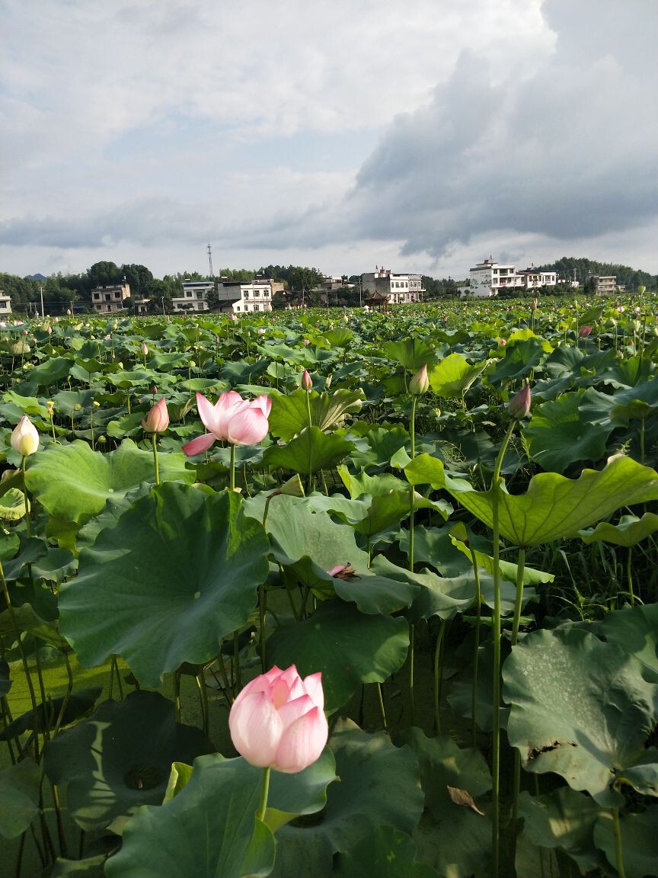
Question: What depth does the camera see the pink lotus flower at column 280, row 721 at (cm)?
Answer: 105.0 centimetres

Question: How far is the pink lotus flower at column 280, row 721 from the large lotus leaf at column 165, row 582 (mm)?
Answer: 650 millimetres

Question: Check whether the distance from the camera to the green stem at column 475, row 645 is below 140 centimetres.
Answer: no

